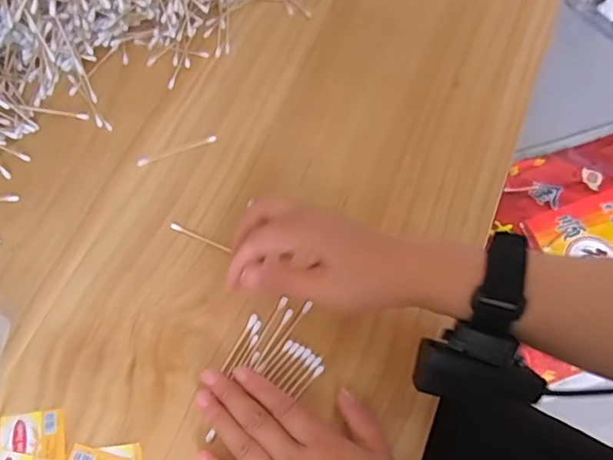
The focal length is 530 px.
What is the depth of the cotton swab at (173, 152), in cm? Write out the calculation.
Endpoints: (136, 164), (216, 136)
Real size ≈ 7.3 cm
Size in pixels = √((216 - 136)² + (164 - 136)²) = 85 px
Depth = focal length × real size / size in pixels = 530 × 7.3 / 85 = 45.5 cm
